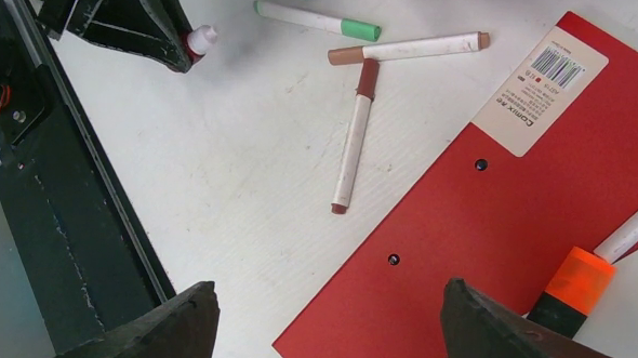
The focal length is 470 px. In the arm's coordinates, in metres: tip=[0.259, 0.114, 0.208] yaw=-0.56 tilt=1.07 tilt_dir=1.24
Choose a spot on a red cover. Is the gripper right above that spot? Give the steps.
Red cover: at (522, 188)
Going straight down, the gripper lands at: (432, 298)
Error right in the image ≈ 0.060 m
Error up in the image ≈ 0.070 m
Image right, in the arm's axes = (cos(yaw), sin(yaw)) = (cos(-0.56), sin(-0.56)) = (0.847, -0.531)
Image up, in the arm's axes = (-sin(yaw), cos(yaw)) = (0.531, 0.847)
Move = error right × image right + error up × image up = 0.060 × (0.847, -0.531) + 0.070 × (0.531, 0.847) = (0.088, 0.027) m
Target = tip + move = (0.259, 0.114) + (0.088, 0.027) = (0.347, 0.141) m
Distance to move = √(0.088² + 0.027²) = 0.092 m
Lined up (within 0.02 m)? 0.092 ≥ 0.02, so no
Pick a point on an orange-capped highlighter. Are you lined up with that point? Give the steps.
Orange-capped highlighter: at (579, 278)
Going straight down, the gripper lands at: (432, 298)
Error right in the image ≈ 0.087 m
Error up in the image ≈ 0.011 m
Image right, in the arm's axes = (cos(yaw), sin(yaw)) = (cos(-0.56), sin(-0.56)) = (0.847, -0.531)
Image up, in the arm's axes = (-sin(yaw), cos(yaw)) = (0.531, 0.847)
Move = error right × image right + error up × image up = 0.087 × (0.847, -0.531) + 0.011 × (0.531, 0.847) = (0.080, -0.037) m
Target = tip + move = (0.259, 0.114) + (0.080, -0.037) = (0.339, 0.077) m
Distance to move = √(0.080² + (-0.037)²) = 0.088 m
Lined up (within 0.02 m)? 0.088 ≥ 0.02, so no
